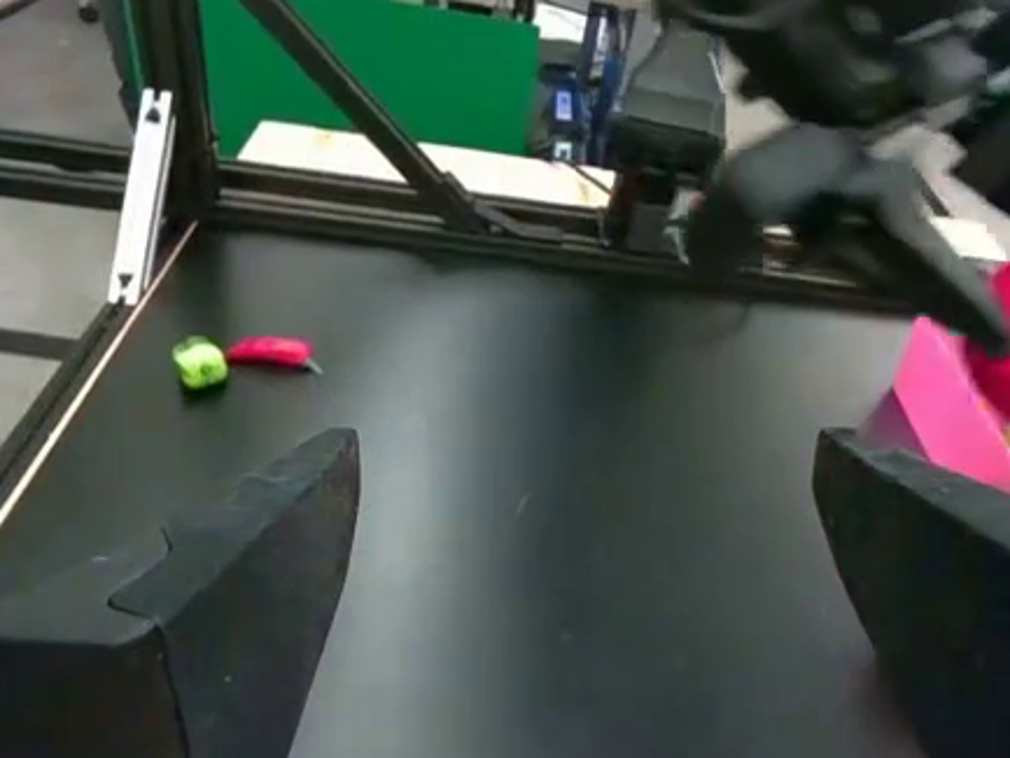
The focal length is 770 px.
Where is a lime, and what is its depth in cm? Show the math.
Pixel: (201, 365)
Edge pixels: (192, 338), (209, 391)
Size in the image = sqrt((209 - 192)^2 + (391 - 338)^2) = 56 px
True size: about 3.4 cm
Depth = focal length * true size / size in the image = 770 * 3.4 / 56 = 46.8 cm
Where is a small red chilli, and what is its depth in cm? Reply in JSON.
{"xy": [271, 351], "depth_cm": 48.4}
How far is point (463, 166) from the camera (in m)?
0.717
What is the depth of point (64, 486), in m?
0.400
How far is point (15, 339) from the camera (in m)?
1.576
